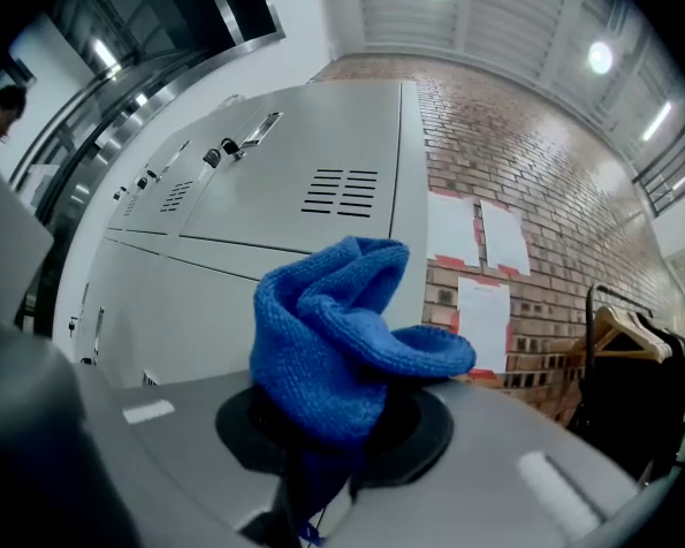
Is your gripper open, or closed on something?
It looks closed on a blue cloth.
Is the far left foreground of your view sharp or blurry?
Blurry
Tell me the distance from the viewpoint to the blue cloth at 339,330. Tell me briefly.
That's 6.2cm.
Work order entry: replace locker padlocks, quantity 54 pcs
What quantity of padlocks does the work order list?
54 pcs
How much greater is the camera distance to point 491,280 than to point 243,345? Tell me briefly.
Something like 38.4cm.
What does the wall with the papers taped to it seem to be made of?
Brick
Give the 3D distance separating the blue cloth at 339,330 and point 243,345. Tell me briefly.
roughly 11.0cm
